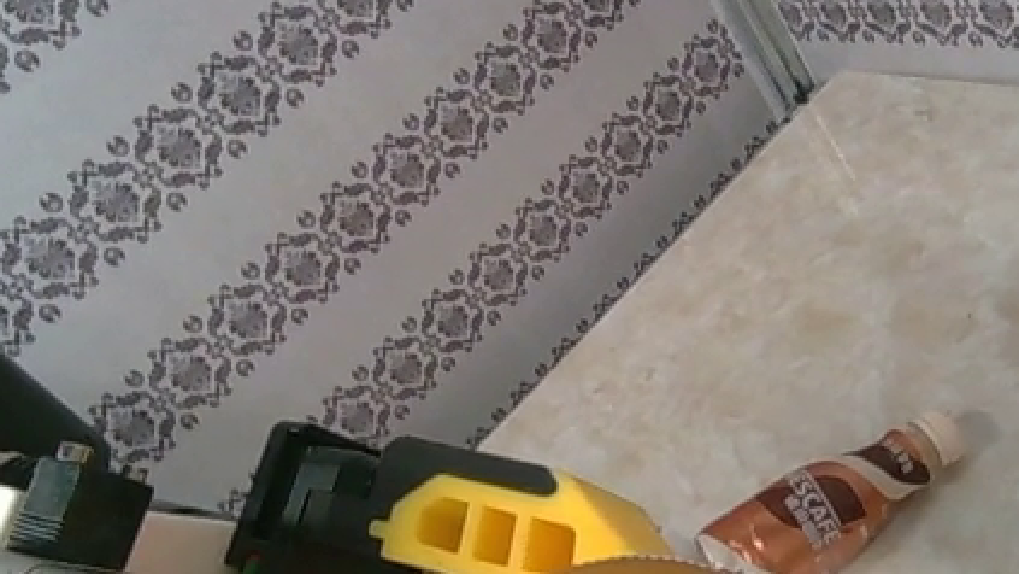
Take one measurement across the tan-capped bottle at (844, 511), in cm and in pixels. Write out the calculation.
True size ≈ 5.4 cm
Edge pixels: (814, 464), (866, 546)
Apparent size = √((866 − 814)² + (546 − 464)²) = 97 px
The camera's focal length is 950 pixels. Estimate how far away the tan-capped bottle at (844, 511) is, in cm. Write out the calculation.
Depth = focal length × true size ÷ apparent size = 950 × 5.4 ÷ 97 = 52.9 cm
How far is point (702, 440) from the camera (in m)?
0.690
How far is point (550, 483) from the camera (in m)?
0.195
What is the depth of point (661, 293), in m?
0.848
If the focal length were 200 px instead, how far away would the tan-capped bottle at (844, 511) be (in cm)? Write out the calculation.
Depth = focal length × true size ÷ apparent size = 200 × 5.4 ÷ 97 = 11.1 cm
